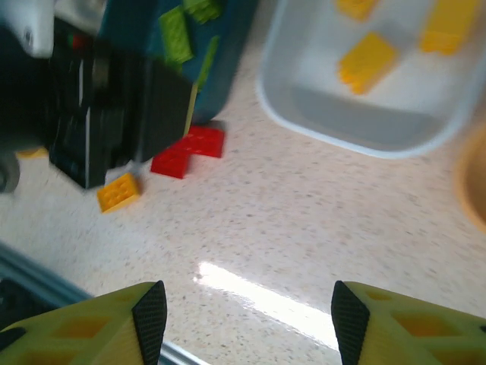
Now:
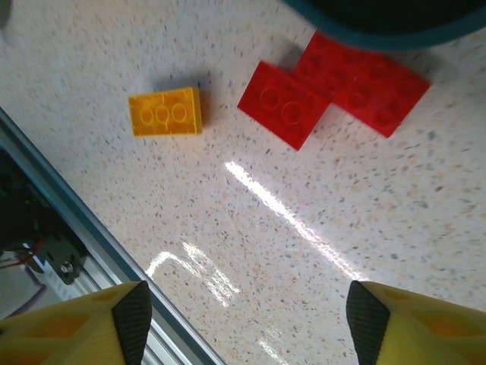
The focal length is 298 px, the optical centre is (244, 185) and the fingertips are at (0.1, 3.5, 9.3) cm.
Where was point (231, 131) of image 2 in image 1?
[155, 190]
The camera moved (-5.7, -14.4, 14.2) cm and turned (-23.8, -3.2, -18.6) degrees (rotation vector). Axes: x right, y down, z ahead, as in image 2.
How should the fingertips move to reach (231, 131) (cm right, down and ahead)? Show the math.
Same point in image 1: (155, 190)
Lens distortion: small
Without the rotation = (155, 190) rotated by (23.8, 3.2, 18.6) degrees = (189, 33)
Shift in y = 33 − 131 = -98 px
Pixels from centre = 33 − 185 = -152 px
Depth = (focal length × move down − pixels from centre × move ahead) ÷ shift = (298 × (-14.4) − (-152) × 14.2) ÷ (-98) = (-4291.2 − (-2158.4)) ÷ (-98) = -2132.8 ÷ (-98) = 21.8 cm
Right of the camera = (x − centre x) × depth ÷ focal length = (231 − 244) × 21.8 ÷ 298 = -1.0 cm
Down from the camera = (y − centre y) × depth ÷ focal length = (131 − 185) × 21.8 ÷ 298 = -4.0 cm
Offset = (right, down, depth) − fingertips = (-1.0, -4.0, 21.8) − (0.1, 3.5, 9.3) = (-1.1, -7.5, 12.5) cm
Between the fingers? no
